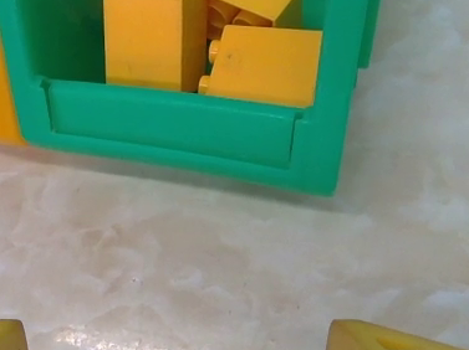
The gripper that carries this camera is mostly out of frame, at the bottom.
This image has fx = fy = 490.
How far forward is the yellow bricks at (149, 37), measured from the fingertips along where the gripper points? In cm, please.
Around 11.5 centimeters
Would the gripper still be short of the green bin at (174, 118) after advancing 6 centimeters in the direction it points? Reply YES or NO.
YES
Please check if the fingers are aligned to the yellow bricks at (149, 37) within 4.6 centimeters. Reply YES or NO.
YES
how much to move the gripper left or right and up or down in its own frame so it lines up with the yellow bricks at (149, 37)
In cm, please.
Left: 0.9 centimeters / up: 3.4 centimeters
